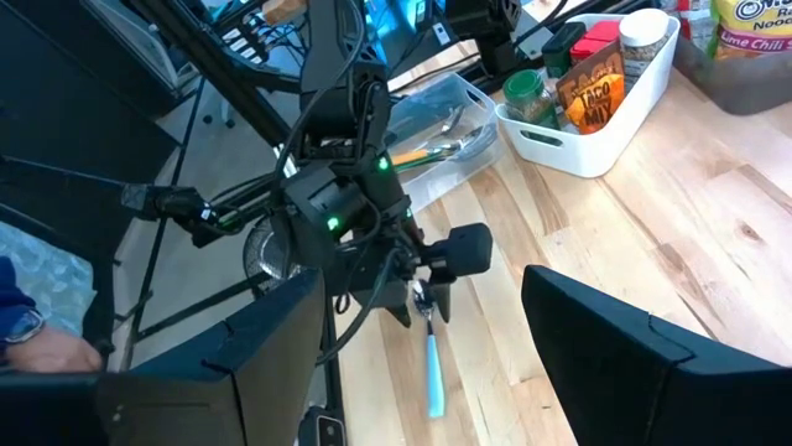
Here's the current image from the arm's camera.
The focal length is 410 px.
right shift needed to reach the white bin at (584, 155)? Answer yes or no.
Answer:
Yes
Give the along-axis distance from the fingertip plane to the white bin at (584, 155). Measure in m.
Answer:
~0.347 metres
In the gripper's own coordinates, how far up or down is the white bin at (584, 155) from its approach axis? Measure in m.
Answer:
Down: 0.034 metres
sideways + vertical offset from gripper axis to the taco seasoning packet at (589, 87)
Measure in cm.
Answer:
Right: 20.1 centimetres, up: 3.8 centimetres
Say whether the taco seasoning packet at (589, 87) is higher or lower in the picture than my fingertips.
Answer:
Higher
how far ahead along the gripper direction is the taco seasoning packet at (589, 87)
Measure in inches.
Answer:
~14.2 inches
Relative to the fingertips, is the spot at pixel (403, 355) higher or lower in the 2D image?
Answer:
Lower
